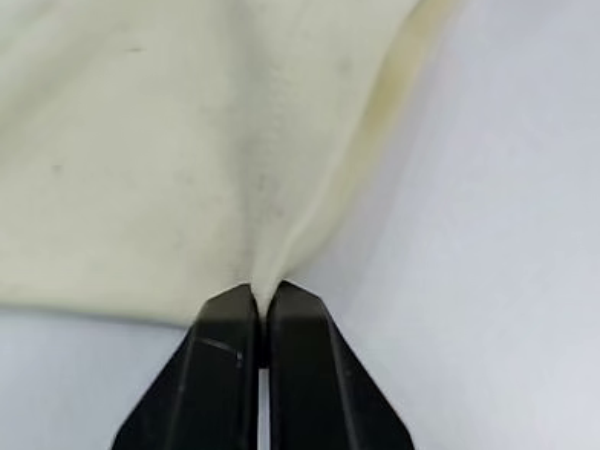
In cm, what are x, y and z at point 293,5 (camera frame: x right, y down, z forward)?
(-0.2, -4.8, 10.7)

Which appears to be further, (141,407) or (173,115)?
(173,115)

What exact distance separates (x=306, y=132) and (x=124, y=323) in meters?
0.059

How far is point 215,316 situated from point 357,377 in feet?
0.082

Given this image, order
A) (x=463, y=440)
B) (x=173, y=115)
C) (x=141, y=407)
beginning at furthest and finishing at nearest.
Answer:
(x=173, y=115), (x=463, y=440), (x=141, y=407)

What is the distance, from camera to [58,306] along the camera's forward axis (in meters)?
0.106

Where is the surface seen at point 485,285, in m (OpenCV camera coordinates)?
(0.037, 0.012, 0.096)

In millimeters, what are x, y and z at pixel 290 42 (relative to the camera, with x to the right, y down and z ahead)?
(-2, -40, 105)

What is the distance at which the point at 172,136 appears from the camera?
0.111 metres

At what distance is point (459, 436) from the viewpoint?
0.088 metres

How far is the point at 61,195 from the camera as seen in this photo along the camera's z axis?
0.113 meters

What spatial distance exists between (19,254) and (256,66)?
0.242 feet

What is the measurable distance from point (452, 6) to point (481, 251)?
0.053 m

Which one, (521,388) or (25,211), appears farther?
(25,211)

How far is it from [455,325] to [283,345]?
4.2 centimetres

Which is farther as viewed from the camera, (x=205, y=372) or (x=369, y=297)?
(x=369, y=297)

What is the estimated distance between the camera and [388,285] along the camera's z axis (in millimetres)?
98

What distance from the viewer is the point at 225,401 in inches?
2.40

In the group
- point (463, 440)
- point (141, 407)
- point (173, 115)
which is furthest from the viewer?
point (173, 115)

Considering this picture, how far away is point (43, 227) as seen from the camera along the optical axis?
0.112 metres

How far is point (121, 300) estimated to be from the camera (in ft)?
0.328

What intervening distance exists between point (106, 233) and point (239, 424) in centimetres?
6.5

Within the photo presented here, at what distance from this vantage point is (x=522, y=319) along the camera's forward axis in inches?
3.66
